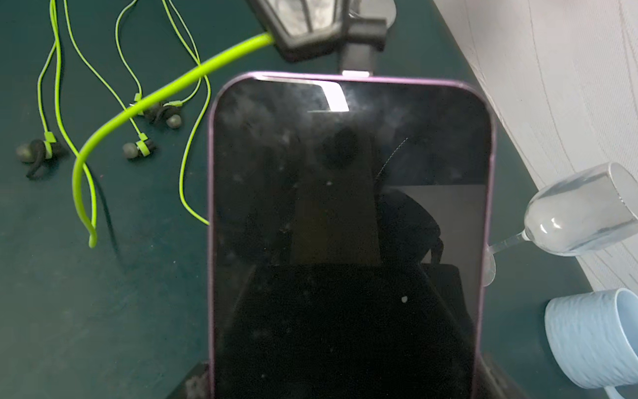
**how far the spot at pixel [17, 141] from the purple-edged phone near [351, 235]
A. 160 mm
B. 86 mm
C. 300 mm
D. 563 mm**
C.

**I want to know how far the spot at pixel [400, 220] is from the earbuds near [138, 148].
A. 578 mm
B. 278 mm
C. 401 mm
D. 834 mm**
B.

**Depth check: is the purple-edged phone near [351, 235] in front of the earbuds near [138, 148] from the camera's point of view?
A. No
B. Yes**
B.

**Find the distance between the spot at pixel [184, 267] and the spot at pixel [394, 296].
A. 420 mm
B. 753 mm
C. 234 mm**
C.

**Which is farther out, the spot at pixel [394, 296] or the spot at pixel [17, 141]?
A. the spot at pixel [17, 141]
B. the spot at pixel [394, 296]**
A.

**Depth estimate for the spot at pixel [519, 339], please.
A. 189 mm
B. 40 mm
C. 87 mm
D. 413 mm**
D.

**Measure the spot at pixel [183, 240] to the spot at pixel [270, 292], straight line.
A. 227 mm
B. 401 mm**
A.

